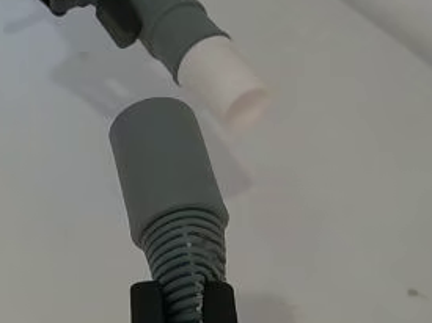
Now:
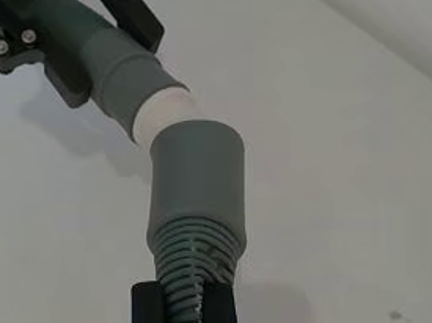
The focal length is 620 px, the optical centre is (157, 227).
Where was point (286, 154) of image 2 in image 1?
[298, 148]
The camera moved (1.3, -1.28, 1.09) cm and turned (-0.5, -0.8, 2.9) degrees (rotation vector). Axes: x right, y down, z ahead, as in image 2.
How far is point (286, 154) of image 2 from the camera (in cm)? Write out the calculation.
Match in image 1: (298, 148)
Lens distortion: small
Corrected for the turn = (298, 148) rotated by (0.5, 0.8, -2.9) degrees = (303, 135)
Shift in y = 135 − 154 = -19 px
Pixels from centre = 135 − 227 = -92 px
Depth = (focal length × move down − pixels from centre × move ahead) ÷ shift = (620 × (-1.28) − (-92) × 1.09) ÷ (-19) = (-793.6 − (-100.28)) ÷ (-19) = -693.32 ÷ (-19) = 36.5 cm
